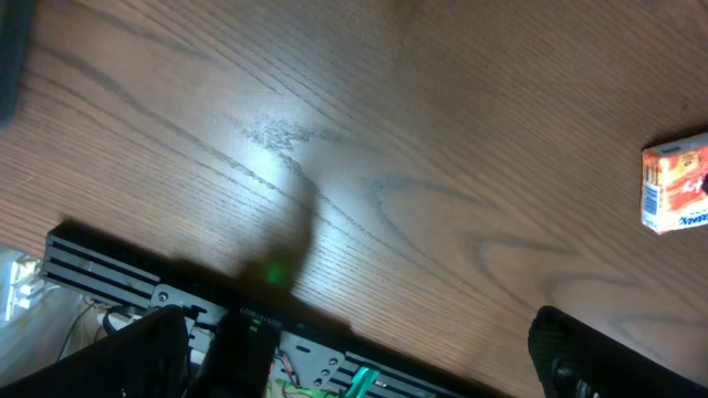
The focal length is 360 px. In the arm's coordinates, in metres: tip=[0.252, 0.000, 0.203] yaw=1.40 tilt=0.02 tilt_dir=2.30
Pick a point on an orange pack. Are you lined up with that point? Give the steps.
Orange pack: at (675, 161)
Where the gripper would land: (353, 126)
Gap right in the picture ≈ 0.249 m
Gap up in the picture ≈ -0.017 m
Picture right, in the arm's axes = (cos(yaw), sin(yaw)) = (cos(1.40), sin(1.40)) = (0.170, 0.985)
Picture up, in the arm's axes = (-sin(yaw), cos(yaw)) = (-0.985, 0.170)
Move = gap right · picture right + gap up · picture up = 0.249 · (0.170, 0.985) + (-0.017) · (-0.985, 0.170) = (0.059, 0.242) m
New position = tip + move = (0.252, 0.000) + (0.059, 0.242) = (0.311, 0.242) m
Length of the move = √(0.059² + 0.242²) = 0.249 m
Lined up (within 0.02 m)? 0.249 ≥ 0.02, so no
